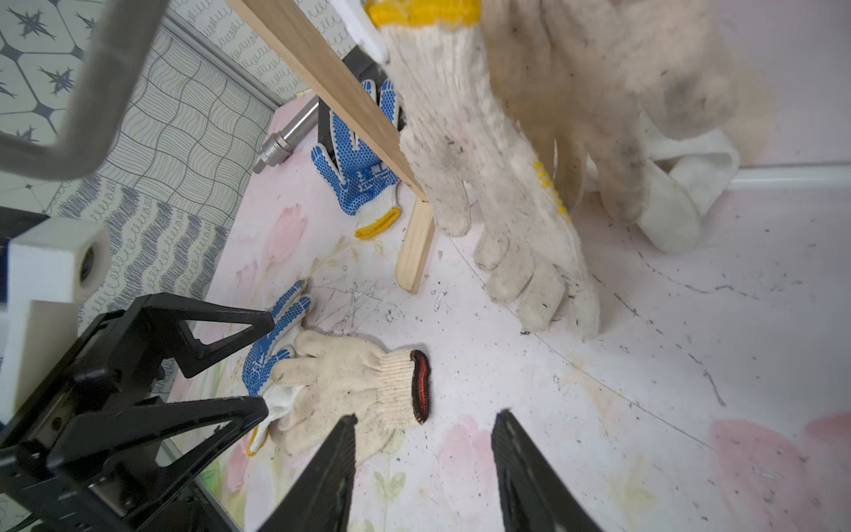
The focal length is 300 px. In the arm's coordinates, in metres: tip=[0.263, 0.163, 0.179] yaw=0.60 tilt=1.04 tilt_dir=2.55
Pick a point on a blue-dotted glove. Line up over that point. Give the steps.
Blue-dotted glove: pixel (361, 180)
Going straight down, the gripper lands at: (544, 426)
Offset right in the picture ~ -0.190 m
Offset up in the picture ~ 0.284 m
Picture right, in the arm's axes = (cos(yaw), sin(yaw)) = (cos(0.60), sin(0.60)) = (0.825, 0.565)
Picture up, in the arm's axes = (-sin(yaw), cos(yaw)) = (-0.565, 0.825)
Move = offset right * picture right + offset up * picture up = -0.190 * (0.825, 0.565) + 0.284 * (-0.565, 0.825) = (-0.317, 0.127) m
New position = tip + move = (0.263, 0.163) + (-0.317, 0.127) = (-0.054, 0.290) m
Length of the move = sqrt((-0.317)**2 + 0.127**2) = 0.341 m
Lined up already (within 0.02 m)? 0.341 >= 0.02, so no
